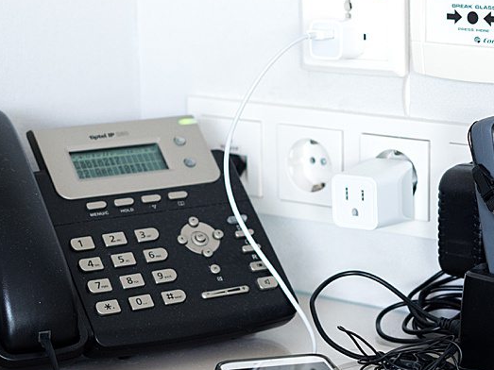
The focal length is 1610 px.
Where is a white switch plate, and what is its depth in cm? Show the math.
Pixel: (354, 140)
Edges: (187, 109), (467, 160)
Apparent size = √((467 − 187)² + (160 − 109)²) = 285 px
True size ≈ 20.6 cm
Distance from the camera = focal length × true size ÷ apparent size = 1610 × 20.6 ÷ 285 = 116.4 cm
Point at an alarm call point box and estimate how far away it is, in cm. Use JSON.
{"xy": [479, 9], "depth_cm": 107.0}
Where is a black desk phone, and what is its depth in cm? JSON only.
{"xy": [87, 260], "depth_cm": 107.2}
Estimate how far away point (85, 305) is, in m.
1.048
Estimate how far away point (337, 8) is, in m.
1.151
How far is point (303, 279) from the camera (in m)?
1.224
